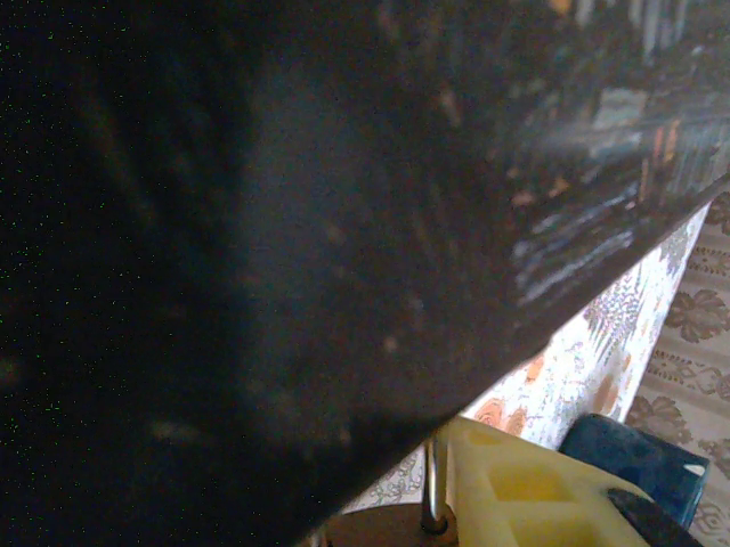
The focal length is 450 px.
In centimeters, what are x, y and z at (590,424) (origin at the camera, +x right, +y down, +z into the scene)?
(17.7, 12.1, 35.3)

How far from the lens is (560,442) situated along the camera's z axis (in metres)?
0.35

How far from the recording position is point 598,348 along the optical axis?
0.35 metres

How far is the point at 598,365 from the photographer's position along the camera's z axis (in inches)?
14.25

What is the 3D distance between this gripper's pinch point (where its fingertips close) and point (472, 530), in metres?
0.04

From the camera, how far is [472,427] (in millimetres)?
83

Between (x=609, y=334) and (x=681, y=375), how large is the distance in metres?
0.25

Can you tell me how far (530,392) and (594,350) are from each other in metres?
0.10

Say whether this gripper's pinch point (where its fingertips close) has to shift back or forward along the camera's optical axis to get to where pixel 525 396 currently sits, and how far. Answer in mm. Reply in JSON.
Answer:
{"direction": "forward", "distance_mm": 174}

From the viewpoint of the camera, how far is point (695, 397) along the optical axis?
0.51 metres

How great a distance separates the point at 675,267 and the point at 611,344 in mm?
174

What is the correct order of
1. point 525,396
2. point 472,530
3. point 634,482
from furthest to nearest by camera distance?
point 634,482, point 525,396, point 472,530

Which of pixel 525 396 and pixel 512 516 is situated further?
pixel 525 396

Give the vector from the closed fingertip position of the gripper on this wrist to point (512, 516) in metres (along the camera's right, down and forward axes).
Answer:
(0.017, -0.003, -0.036)

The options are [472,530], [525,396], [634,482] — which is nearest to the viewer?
[472,530]

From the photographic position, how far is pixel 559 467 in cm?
6.8

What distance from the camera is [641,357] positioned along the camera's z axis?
0.47 metres

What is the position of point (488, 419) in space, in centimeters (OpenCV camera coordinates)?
(6.6, 8.0, 24.2)

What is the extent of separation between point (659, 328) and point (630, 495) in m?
0.53

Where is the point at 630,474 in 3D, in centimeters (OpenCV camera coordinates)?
(18.6, 14.3, 31.3)

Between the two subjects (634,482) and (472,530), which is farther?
(634,482)

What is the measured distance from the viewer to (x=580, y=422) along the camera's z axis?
35.7cm

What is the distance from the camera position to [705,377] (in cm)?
50.9
